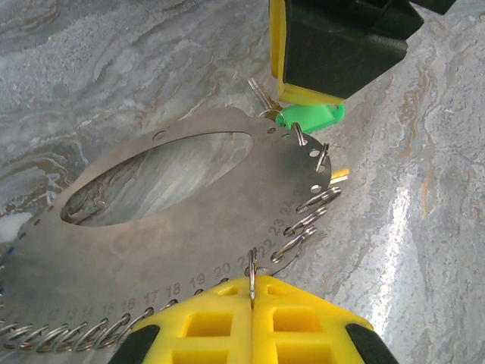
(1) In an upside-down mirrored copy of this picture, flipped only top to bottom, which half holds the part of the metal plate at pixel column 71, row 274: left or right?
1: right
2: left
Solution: 2
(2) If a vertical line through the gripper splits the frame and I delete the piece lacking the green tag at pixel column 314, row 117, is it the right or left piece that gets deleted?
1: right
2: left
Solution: 2
